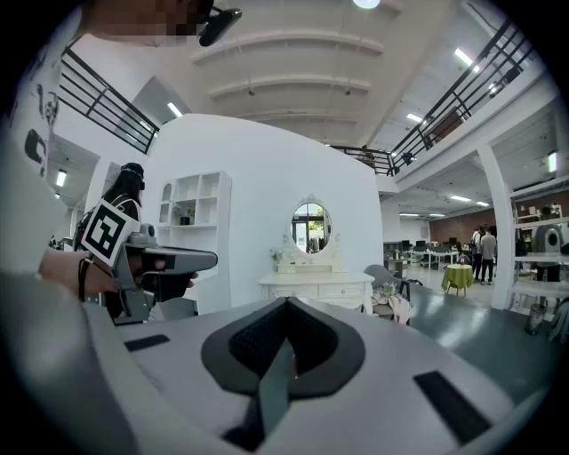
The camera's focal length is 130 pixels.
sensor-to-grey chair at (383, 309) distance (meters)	0.9
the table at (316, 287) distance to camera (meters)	1.0
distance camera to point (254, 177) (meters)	1.5
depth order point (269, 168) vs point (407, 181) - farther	point (407, 181)
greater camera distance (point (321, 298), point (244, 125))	point (244, 125)
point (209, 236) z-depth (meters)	1.4
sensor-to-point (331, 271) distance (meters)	1.3
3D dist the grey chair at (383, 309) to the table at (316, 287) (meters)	0.7
